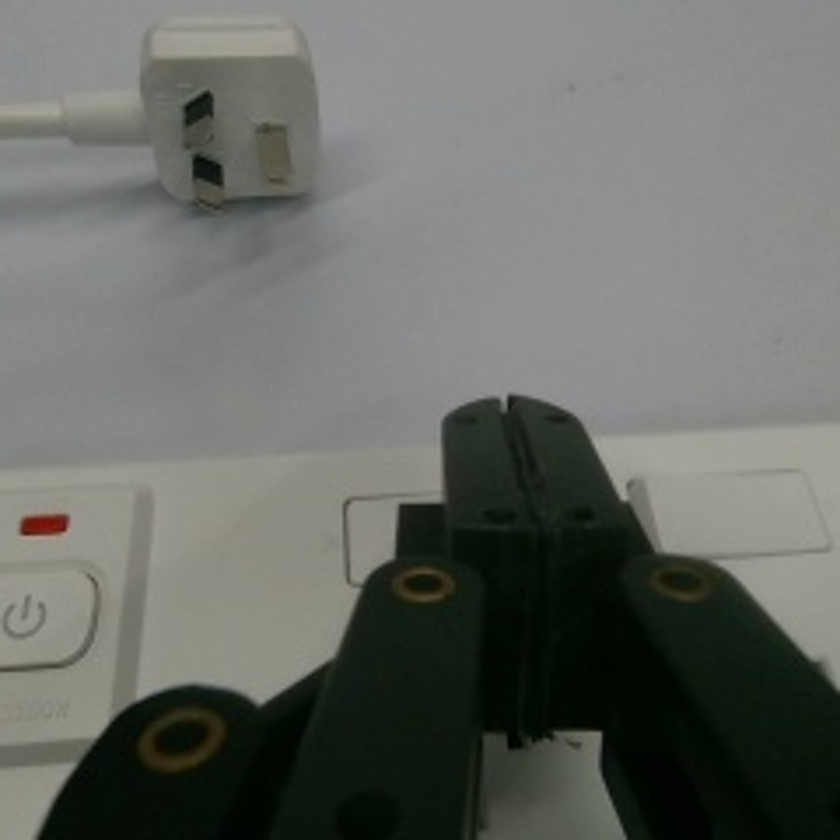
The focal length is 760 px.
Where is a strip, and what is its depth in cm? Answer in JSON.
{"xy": [768, 516], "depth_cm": 11.8}
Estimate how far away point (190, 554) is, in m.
0.112
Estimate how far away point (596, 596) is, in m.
0.077
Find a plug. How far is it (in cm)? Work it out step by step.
Pixel: (225, 85)
Edges: (145, 113), (316, 113)
Size in the image = 316 − 145 = 171 px
Actual size ≈ 3.6 cm
Depth = focal length × actual size ÷ size in the image = 760 × 3.6 ÷ 171 = 16.0 cm
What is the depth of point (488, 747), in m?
0.089
